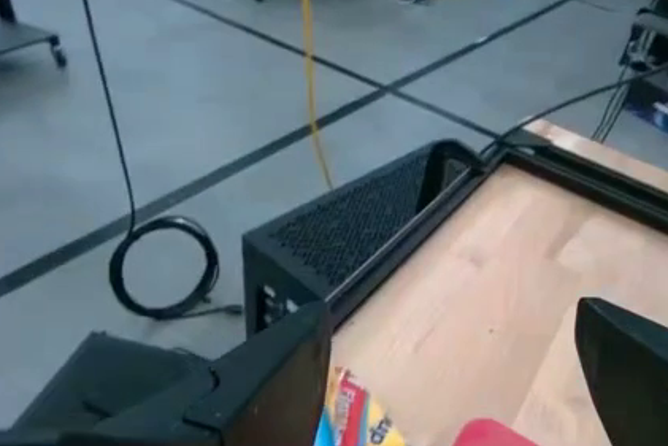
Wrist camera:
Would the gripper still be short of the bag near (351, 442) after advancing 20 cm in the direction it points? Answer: No
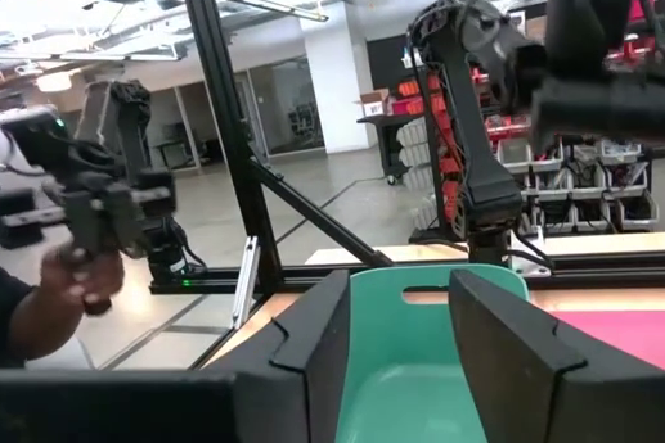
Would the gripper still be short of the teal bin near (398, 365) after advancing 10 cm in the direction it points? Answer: Yes
